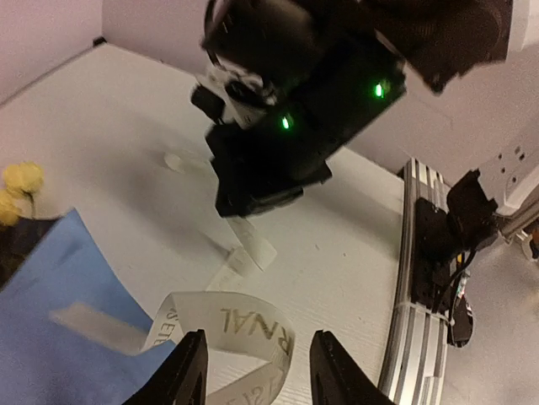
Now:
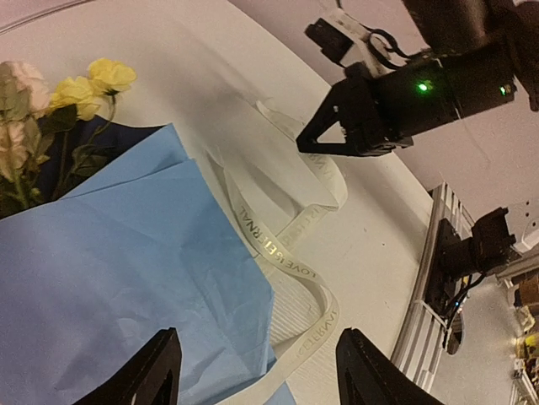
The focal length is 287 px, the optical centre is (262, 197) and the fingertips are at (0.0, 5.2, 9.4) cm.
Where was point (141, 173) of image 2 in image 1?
[49, 266]
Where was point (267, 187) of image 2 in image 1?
[189, 241]
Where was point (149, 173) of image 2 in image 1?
[56, 265]
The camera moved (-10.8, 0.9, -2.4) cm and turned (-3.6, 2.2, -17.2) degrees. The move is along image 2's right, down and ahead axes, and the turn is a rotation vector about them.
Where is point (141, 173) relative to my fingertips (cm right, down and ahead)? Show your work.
In image 1: (49, 266)
Lens distortion: too large to triangulate
Estimated depth ≈ 22.2 cm
Right of the camera ≈ -9.9 cm
Down from the camera ≈ -2.0 cm
From the fingertips = (right, down, depth) − fingertips = (-9.9, -2.0, 22.2) − (0.0, 5.2, 9.4) = (-9.9, -7.2, 12.8) cm
Would the fingertips close on that exact spot? no
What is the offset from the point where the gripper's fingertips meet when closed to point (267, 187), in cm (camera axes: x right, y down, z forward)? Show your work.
In image 1: (189, 241)
Lens distortion: small
With the camera's turn undone = (189, 241) rotated by (3.6, -2.2, 17.2) degrees = (171, 198)
Disparity in x = 171 − 267 = -96 px
Pixels from centre = 171 − 262 = -91 px
Depth = (focal length × move right − pixels from centre × move ahead) ÷ disparity = (287 × (-10.8) − (-91) × (-2.4)) ÷ (-96) = (-3099.6 − 218.4) ÷ (-96) = -3318 ÷ (-96) = 34.6 cm
Right of the camera = (x − centre x) × depth ÷ focal length = (267 − 262) × 34.6 ÷ 287 = 0.6 cm
Down from the camera = (y − centre y) × depth ÷ focal length = (187 − 197) × 34.6 ÷ 287 = -1.2 cm
From the fingertips = (right, down, depth) − fingertips = (0.6, -1.2, 34.6) − (0.0, 5.2, 9.4) = (0.6, -6.4, 25.2) cm
Would the fingertips close on that exact spot? no
